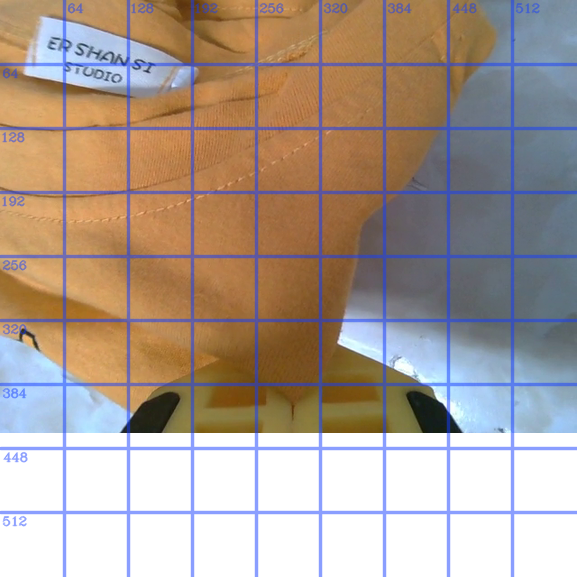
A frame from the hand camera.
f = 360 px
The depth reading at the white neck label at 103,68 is 108 millimetres.
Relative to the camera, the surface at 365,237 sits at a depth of 139 millimetres.
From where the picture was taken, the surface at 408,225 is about 134 millimetres away.
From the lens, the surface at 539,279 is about 122 millimetres away.
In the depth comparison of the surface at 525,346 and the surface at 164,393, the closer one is the surface at 164,393.
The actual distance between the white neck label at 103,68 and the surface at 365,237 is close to 106 millimetres.
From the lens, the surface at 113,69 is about 109 millimetres away.
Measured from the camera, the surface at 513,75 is 122 millimetres away.
